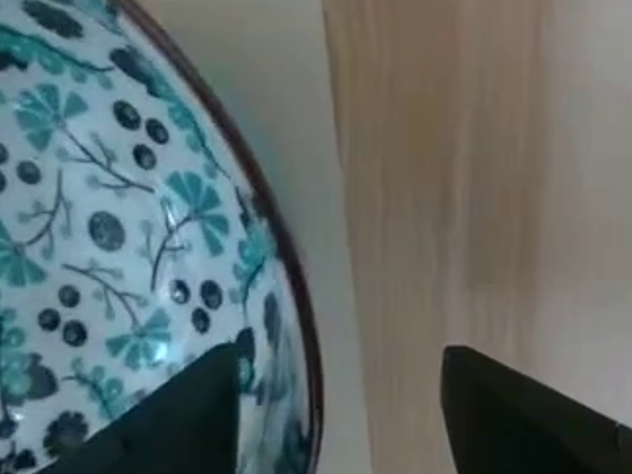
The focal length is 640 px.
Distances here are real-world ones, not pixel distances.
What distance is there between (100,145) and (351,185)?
0.162ft

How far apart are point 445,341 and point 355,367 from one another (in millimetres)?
20

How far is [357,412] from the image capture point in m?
0.137

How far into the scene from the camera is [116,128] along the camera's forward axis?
12.0 cm

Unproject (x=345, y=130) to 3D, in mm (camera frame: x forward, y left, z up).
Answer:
(116, -5, 19)

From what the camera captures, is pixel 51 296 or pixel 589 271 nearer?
pixel 589 271

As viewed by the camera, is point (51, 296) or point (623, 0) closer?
point (623, 0)

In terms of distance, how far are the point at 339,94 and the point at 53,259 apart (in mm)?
70

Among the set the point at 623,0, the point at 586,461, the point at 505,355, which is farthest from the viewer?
the point at 505,355

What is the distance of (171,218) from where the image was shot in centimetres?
12.4

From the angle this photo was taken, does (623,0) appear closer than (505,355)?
Yes

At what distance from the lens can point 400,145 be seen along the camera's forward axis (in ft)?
0.375

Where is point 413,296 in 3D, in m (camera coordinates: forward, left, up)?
(0.124, -0.019, -0.012)

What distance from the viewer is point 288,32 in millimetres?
113

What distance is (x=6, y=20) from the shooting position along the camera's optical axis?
108 mm

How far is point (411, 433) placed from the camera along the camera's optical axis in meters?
0.135

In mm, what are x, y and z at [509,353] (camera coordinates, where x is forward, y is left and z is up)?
(122, -37, -22)

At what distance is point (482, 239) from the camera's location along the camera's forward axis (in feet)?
0.381

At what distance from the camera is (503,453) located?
0.083 m

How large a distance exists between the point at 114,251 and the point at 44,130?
28 millimetres

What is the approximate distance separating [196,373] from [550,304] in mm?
65

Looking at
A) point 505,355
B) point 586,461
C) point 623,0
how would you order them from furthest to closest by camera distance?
1. point 505,355
2. point 623,0
3. point 586,461

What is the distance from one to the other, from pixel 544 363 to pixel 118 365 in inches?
3.45
